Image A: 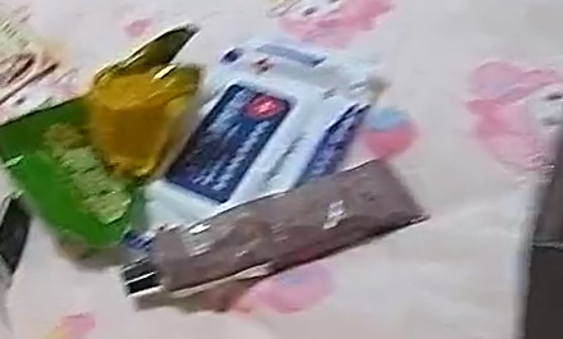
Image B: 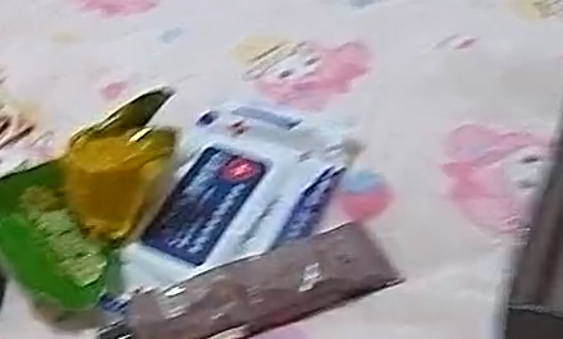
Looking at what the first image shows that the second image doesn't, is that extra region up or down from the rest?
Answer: down
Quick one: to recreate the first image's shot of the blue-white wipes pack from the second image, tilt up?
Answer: no
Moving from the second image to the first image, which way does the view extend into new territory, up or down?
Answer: down
